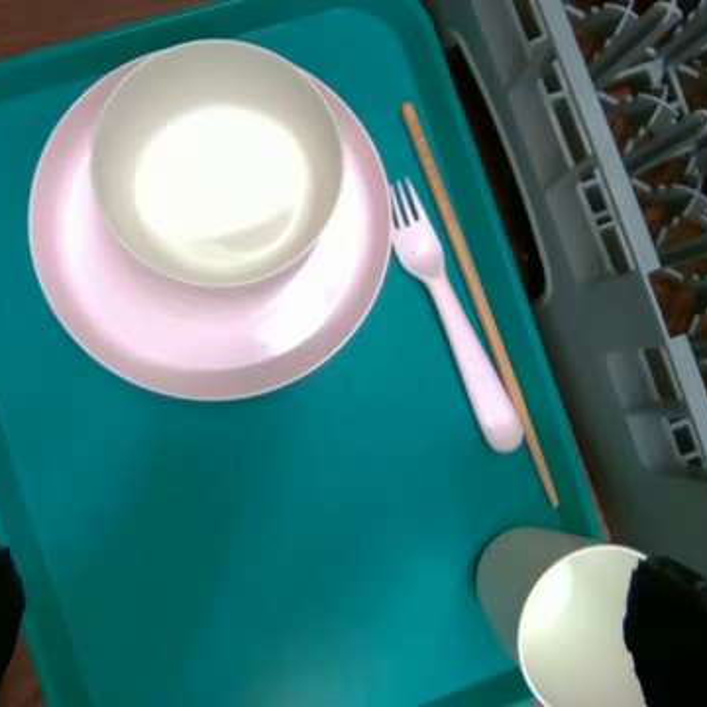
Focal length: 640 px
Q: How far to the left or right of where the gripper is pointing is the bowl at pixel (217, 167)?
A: Left 58 mm.
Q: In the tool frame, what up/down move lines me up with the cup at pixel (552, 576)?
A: Down 133 mm.
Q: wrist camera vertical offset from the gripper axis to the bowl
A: Up 12 mm.
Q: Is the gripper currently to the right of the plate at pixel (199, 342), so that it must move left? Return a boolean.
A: True
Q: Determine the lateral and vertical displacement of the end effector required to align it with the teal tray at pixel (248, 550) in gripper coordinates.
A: Left 41 mm, then down 173 mm.
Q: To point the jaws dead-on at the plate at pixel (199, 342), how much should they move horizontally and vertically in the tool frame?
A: Left 67 mm, then down 71 mm.
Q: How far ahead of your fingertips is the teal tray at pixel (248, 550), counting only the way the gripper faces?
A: 191 mm.
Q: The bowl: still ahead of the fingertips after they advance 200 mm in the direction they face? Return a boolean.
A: True
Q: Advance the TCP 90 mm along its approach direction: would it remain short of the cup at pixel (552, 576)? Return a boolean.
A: True
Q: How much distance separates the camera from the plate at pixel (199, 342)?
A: 340 mm.
